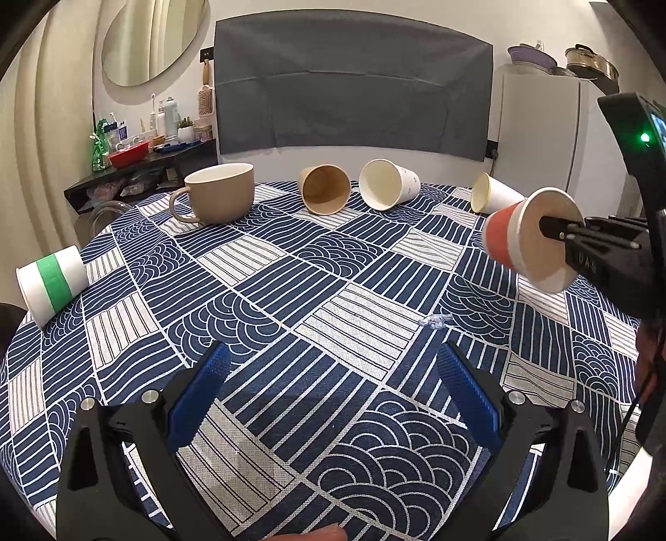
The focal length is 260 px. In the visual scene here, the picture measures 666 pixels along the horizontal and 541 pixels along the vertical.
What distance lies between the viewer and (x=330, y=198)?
0.360m

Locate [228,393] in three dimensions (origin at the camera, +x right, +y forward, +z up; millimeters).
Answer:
(-62, 133, -73)

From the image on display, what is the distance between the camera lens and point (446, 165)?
0.971m

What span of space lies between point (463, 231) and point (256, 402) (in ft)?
1.072

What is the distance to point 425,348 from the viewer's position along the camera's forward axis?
0.166 meters

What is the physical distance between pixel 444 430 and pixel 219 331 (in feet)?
0.540

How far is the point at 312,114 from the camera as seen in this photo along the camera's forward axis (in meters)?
0.830

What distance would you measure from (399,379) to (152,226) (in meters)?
0.393

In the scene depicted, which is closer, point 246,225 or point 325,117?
point 246,225

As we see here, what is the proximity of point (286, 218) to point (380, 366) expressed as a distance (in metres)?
0.241

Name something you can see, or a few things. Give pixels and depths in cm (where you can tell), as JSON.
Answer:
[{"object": "beige mug", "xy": [220, 192], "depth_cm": 28.4}, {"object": "brown paper cup", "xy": [325, 189], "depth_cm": 35.8}, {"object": "plain white cup", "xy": [495, 197], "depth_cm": 34.9}, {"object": "blue patterned tablecloth", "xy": [291, 291], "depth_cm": 21.4}, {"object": "white patterned cup", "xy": [386, 185], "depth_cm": 34.7}, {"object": "green-banded cup", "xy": [52, 283]}]

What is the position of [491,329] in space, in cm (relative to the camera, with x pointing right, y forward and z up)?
(12.9, 17.6, -4.7)

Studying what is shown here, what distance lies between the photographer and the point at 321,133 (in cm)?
87.6

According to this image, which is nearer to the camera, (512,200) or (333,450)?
(333,450)

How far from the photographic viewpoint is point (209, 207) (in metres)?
0.293

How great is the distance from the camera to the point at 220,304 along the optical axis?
0.198 m

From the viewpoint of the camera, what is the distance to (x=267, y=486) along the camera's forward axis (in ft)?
0.294

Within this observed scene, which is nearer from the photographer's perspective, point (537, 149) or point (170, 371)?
point (170, 371)
